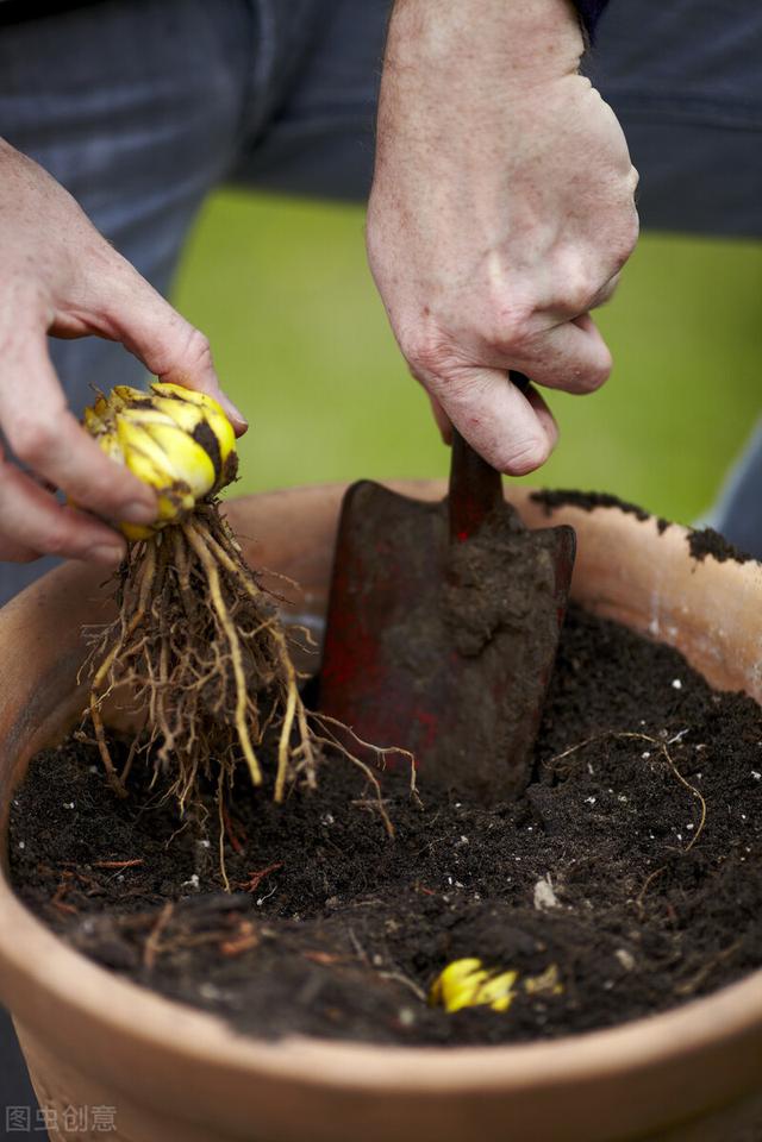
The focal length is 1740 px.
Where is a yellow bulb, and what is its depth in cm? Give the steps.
Location: (166, 445)
Edge pixels: (99, 394), (216, 491)
Apparent span = sqrt((216 - 99)**2 + (491 - 394)**2) = 152 px
Actual span ~ 4.7 cm
Depth = focal length * actual span / apparent span = 1740 * 4.7 / 152 = 53.8 cm
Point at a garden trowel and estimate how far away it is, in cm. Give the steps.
Location: (444, 627)
Edge pixels: (455, 434), (458, 795)
Apparent span = sqrt((458 - 455)**2 + (795 - 434)**2) = 361 px
Actual span ~ 13.4 cm
Depth = focal length * actual span / apparent span = 1740 * 13.4 / 361 = 64.6 cm
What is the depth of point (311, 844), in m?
0.601
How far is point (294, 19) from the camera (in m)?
0.784
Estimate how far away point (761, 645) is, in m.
0.621
